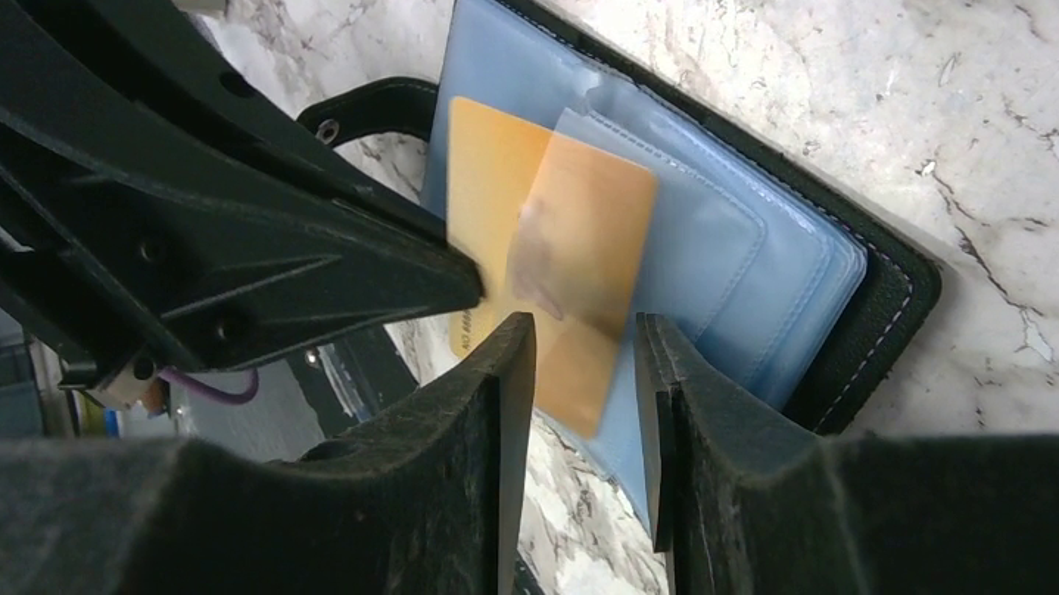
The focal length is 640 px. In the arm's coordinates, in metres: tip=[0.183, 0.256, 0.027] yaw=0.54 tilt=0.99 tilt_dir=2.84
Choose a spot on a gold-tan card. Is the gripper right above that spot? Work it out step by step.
Gold-tan card: pixel (550, 201)
Spot straight below the gripper: (611, 317)
Error right in the image: about -0.012 m
Error up in the image: about 0.028 m
Image right, in the arm's axes = (cos(yaw), sin(yaw)) = (cos(0.54), sin(0.54)) = (0.858, 0.514)
Image up, in the arm's axes = (-sin(yaw), cos(yaw)) = (-0.514, 0.858)
Move = error right * image right + error up * image up = -0.012 * (0.858, 0.514) + 0.028 * (-0.514, 0.858) = (-0.025, 0.018) m
New position = tip + move = (0.183, 0.256) + (-0.025, 0.018) = (0.158, 0.274) m
Length of the move = sqrt((-0.025)^2 + 0.018^2) = 0.031 m
Lined up (within 0.02 m)? 0.031 >= 0.02, so no
